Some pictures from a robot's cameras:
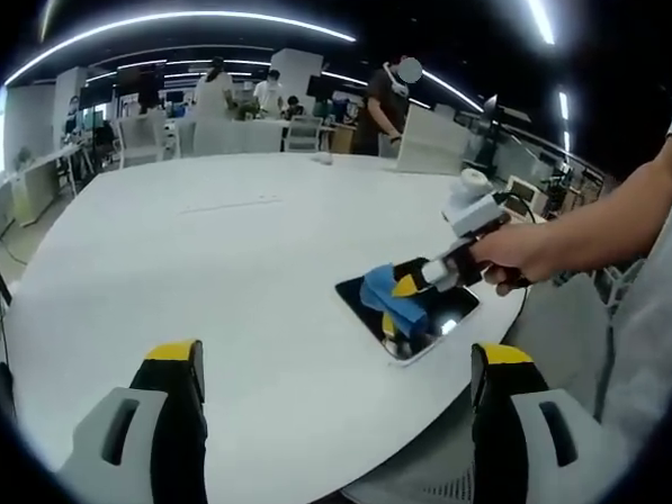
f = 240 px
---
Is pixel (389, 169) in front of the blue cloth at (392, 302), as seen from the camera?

no

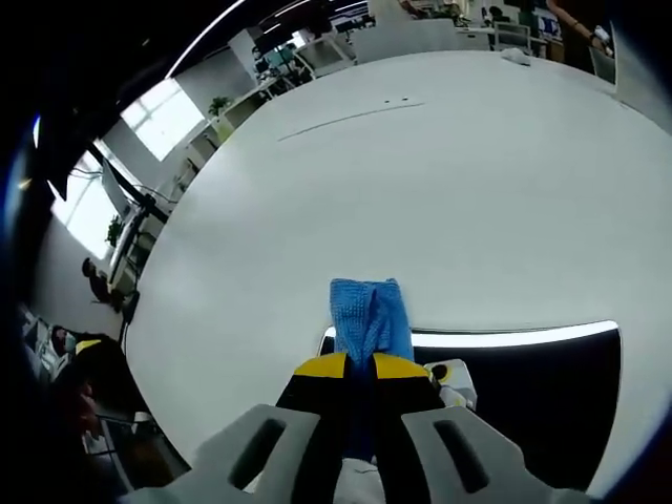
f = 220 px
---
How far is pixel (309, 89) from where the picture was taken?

~0.650 m

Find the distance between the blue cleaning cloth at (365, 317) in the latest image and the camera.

~0.112 m

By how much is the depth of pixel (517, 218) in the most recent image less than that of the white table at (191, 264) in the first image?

0.237 m

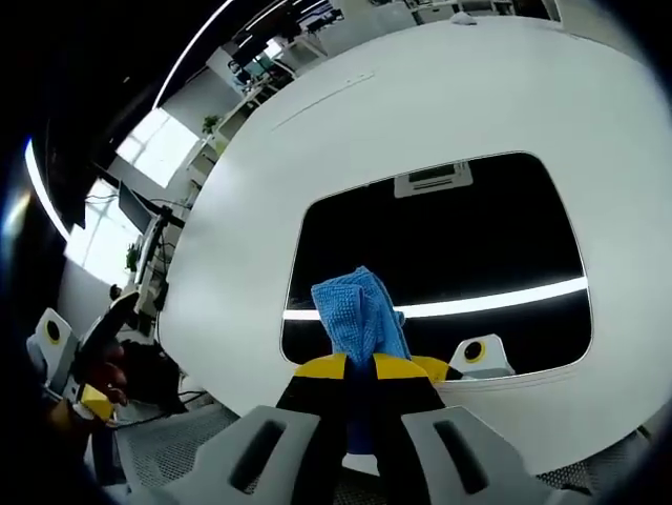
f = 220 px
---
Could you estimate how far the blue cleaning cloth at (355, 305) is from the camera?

~0.108 m

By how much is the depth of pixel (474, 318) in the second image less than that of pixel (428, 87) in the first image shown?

4.220 m

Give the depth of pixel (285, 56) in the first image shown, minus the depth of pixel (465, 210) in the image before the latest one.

3.731 m

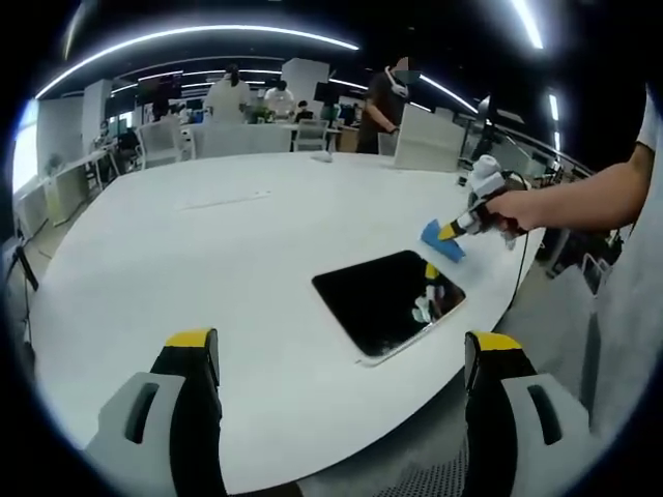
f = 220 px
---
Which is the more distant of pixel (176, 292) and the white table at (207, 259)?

the white table at (207, 259)

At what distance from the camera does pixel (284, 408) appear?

~0.177 m

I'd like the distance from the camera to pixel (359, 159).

~1.236 m

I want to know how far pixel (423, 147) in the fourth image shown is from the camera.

~1.156 m

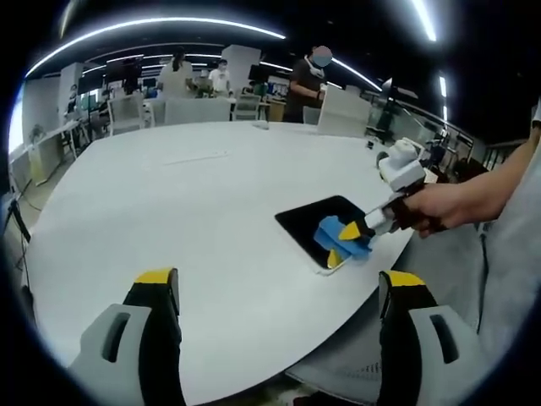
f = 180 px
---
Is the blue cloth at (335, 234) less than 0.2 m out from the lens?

no

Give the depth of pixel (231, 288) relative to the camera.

~0.235 m

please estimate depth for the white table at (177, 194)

~0.410 m

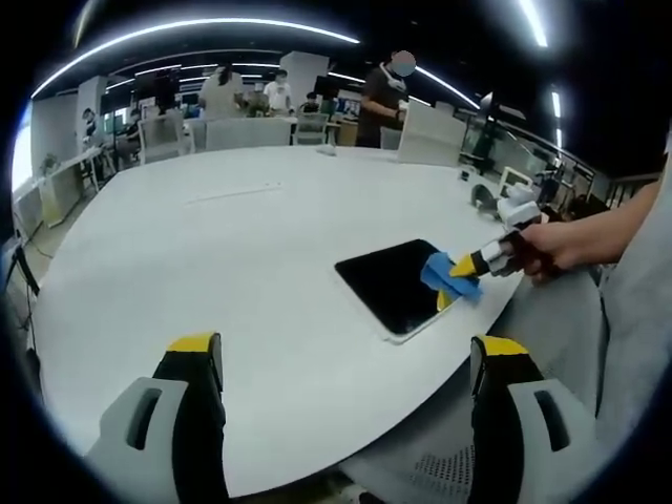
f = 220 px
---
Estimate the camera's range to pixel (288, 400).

~0.185 m

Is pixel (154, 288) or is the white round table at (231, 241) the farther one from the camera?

the white round table at (231, 241)

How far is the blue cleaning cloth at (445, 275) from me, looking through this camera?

~0.354 m

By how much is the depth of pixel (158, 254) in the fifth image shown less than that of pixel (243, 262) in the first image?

0.158 m

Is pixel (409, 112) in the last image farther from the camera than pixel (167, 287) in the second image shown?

yes

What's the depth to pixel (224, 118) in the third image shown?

~3.217 m

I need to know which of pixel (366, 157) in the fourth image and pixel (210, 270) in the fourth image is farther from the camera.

pixel (366, 157) in the fourth image

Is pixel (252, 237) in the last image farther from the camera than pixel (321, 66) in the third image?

no

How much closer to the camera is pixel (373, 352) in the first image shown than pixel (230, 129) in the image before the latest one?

0.717 m

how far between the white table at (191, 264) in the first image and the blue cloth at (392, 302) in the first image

~0.348 m

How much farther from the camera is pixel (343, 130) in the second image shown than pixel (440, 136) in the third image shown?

0.126 m

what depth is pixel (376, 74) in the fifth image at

~3.718 m

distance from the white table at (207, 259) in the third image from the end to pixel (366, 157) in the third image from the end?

~1.194 m

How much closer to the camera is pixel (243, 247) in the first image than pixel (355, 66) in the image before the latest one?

3.286 m

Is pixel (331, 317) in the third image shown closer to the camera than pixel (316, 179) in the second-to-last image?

yes

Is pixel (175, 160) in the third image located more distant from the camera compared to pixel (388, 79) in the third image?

yes

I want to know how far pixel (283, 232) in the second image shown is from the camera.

~0.228 m

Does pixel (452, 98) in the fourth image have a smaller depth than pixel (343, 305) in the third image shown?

no

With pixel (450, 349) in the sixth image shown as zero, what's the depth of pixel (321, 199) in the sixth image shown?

~0.367 m

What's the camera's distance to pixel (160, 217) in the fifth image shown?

~0.327 m

